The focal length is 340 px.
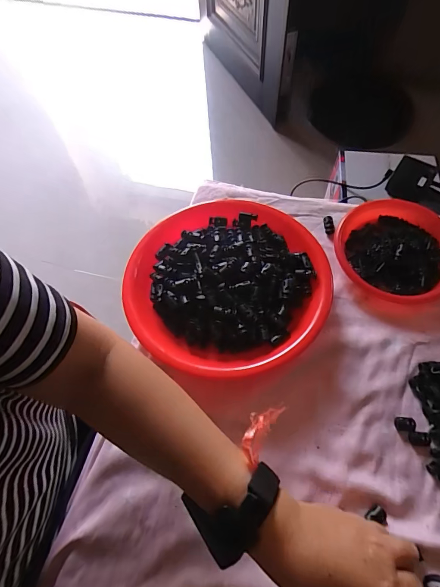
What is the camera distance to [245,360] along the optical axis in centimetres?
39.4

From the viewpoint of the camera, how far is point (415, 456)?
0.367 metres

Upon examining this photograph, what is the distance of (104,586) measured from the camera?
0.333 meters

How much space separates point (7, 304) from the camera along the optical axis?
0.219 m

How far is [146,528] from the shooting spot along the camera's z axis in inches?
13.82

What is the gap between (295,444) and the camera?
37.6 cm

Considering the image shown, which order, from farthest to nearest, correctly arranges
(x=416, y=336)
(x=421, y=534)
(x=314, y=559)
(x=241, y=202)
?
(x=241, y=202)
(x=416, y=336)
(x=421, y=534)
(x=314, y=559)

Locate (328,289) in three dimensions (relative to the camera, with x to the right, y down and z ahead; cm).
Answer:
(13.7, -0.6, 42.7)

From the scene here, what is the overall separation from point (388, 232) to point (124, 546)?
19.44 inches

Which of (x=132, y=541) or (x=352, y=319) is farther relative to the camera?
(x=352, y=319)

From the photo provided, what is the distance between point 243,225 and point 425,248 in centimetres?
25.2

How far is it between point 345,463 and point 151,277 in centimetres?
31.6

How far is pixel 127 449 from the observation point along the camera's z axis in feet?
1.000

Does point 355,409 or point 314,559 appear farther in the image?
point 355,409

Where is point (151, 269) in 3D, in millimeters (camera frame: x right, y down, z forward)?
(-91, -33, 463)

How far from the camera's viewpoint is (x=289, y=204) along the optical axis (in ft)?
1.725

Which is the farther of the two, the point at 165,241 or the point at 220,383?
the point at 165,241

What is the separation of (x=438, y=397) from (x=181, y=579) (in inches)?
12.65

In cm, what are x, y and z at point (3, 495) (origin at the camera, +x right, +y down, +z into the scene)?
(-18.8, 17.5, 30.5)

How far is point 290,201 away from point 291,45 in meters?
0.860

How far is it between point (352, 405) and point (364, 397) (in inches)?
0.67

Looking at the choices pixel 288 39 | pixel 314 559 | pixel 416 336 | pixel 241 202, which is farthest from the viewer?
pixel 288 39

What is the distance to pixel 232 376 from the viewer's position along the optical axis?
37.7cm
